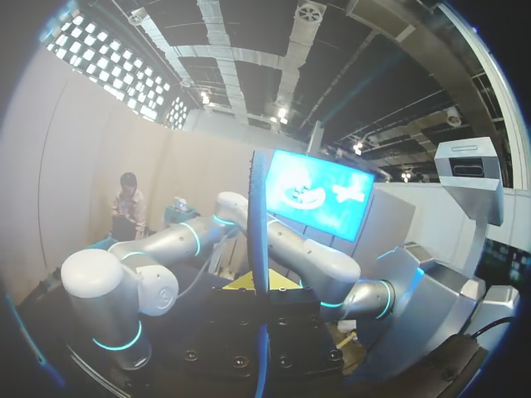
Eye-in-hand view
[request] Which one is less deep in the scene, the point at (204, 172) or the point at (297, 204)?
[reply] The point at (297, 204).
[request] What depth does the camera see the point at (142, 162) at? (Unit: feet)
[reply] 7.0 feet.
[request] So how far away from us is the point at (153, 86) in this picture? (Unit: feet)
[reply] 13.6 feet.
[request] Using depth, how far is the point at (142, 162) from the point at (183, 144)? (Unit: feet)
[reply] 2.3 feet.
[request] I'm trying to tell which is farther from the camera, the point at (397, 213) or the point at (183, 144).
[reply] The point at (183, 144).
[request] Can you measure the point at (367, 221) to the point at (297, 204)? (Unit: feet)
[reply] 3.9 feet.
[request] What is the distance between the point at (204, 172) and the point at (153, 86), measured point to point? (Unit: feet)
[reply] 16.3 feet.
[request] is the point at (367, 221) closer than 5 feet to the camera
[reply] No.
